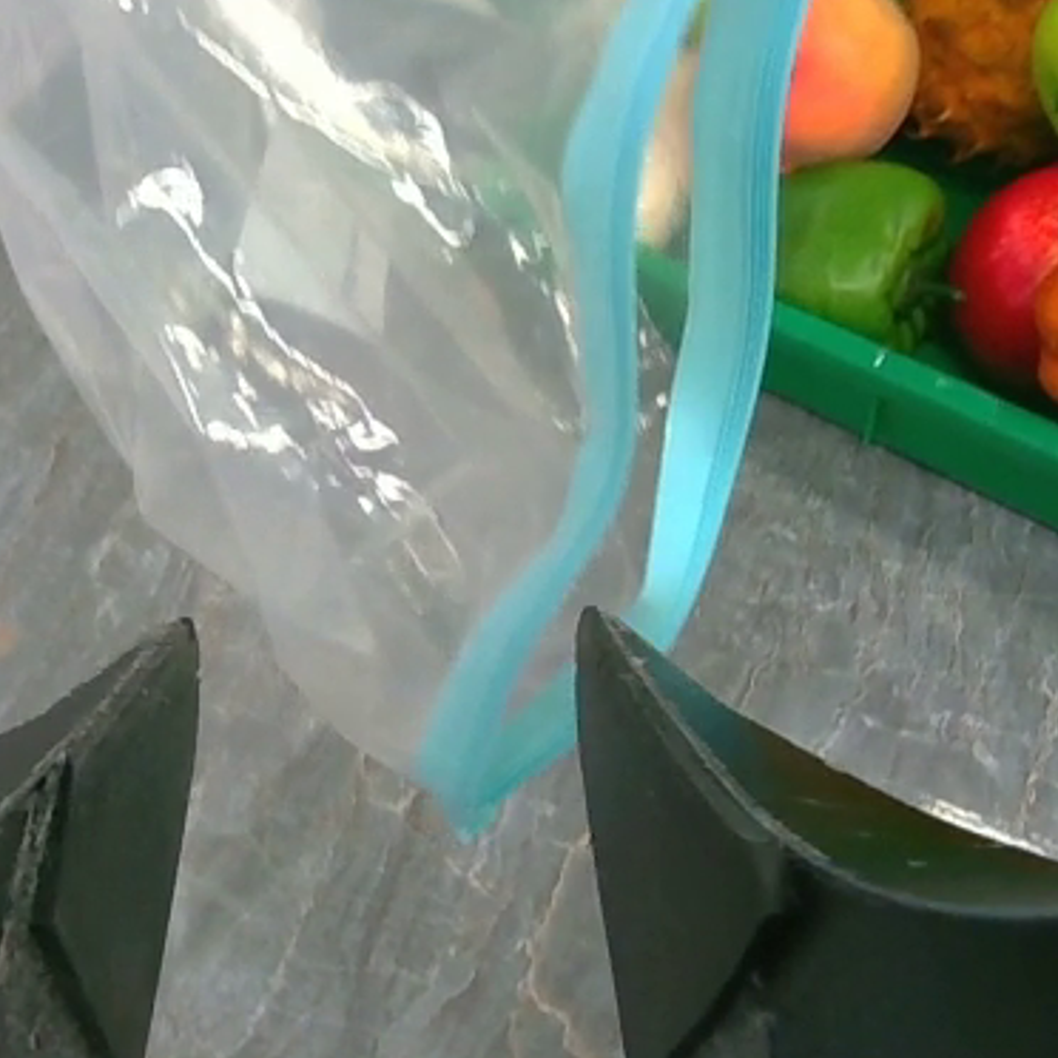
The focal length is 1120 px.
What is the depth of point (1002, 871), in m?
0.08
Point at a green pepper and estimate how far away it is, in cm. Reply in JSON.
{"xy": [866, 254], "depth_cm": 38.6}
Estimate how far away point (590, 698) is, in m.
0.14
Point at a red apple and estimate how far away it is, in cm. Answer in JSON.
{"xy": [1028, 226], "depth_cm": 37.3}
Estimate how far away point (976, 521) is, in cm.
40.1
